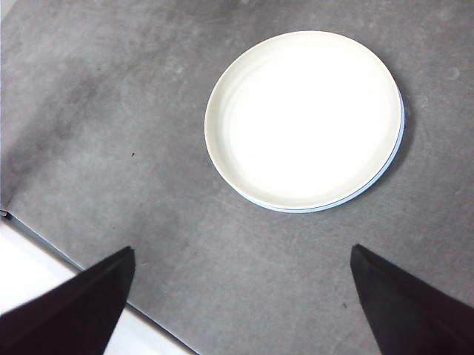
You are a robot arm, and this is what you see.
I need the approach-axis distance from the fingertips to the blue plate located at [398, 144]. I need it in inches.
Approximately 7.9 in.

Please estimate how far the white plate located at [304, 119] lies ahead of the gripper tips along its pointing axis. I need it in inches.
Approximately 10.7 in.

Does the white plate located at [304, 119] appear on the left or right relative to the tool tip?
Right.

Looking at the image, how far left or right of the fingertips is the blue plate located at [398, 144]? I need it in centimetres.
Right by 14.6 cm.

